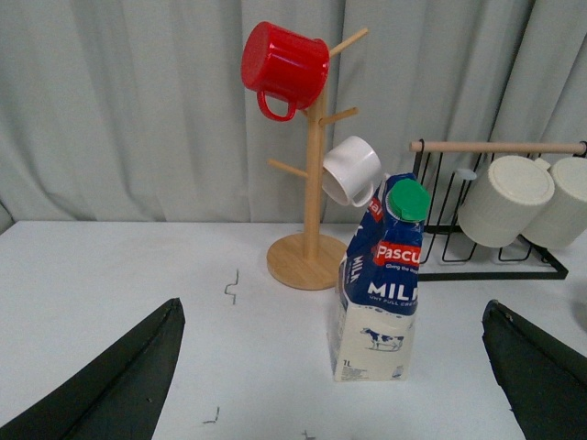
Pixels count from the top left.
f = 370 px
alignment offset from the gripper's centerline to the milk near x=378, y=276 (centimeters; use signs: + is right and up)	[+5.8, -11.0]
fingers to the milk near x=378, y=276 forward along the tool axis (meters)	0.153
